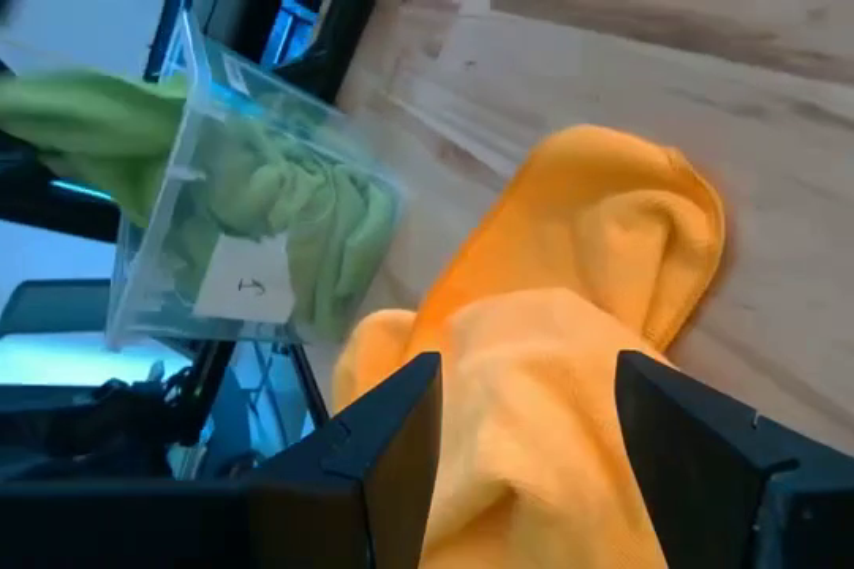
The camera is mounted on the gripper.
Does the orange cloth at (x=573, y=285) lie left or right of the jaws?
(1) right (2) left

(1) right

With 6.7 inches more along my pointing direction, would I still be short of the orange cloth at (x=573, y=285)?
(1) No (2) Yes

(1) No

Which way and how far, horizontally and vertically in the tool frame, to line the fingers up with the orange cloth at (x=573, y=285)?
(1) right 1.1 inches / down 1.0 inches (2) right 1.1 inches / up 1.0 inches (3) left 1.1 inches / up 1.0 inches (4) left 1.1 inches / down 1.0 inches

(1) right 1.1 inches / down 1.0 inches

